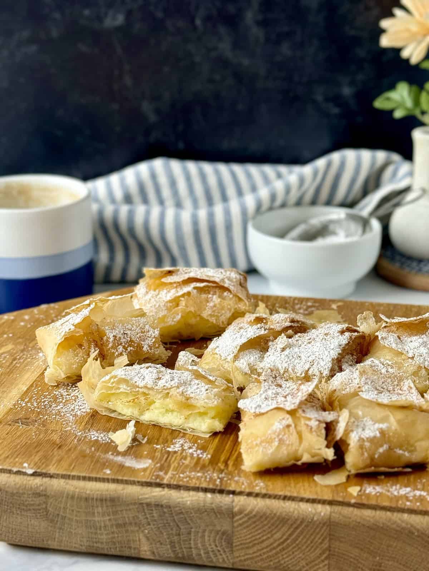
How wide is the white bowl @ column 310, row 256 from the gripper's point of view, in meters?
Approximately 0.109 meters
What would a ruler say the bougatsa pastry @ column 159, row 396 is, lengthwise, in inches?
Approximately 3.8 inches
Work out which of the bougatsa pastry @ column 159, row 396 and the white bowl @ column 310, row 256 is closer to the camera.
The bougatsa pastry
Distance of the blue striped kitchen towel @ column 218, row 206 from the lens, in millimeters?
Approximately 1075 millimeters
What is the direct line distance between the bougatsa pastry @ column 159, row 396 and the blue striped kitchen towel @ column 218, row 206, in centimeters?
Approximately 39.9 centimeters
